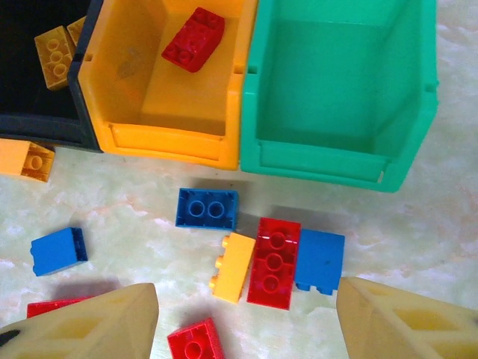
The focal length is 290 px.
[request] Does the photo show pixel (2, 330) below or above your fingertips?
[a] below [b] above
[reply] [a]
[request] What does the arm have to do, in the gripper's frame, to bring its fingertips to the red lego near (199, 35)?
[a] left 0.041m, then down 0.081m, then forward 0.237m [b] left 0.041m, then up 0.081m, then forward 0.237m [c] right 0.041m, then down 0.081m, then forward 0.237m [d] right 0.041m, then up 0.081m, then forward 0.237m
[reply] [b]
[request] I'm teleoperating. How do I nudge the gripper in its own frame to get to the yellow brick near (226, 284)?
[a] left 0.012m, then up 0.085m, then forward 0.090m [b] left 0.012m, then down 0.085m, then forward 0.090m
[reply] [b]
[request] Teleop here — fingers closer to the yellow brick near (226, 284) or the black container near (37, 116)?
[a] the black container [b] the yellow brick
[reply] [b]
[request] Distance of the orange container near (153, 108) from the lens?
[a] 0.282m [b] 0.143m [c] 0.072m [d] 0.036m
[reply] [a]
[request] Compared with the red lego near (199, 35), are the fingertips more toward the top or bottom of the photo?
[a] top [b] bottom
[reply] [b]
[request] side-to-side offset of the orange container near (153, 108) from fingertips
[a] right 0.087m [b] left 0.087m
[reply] [b]
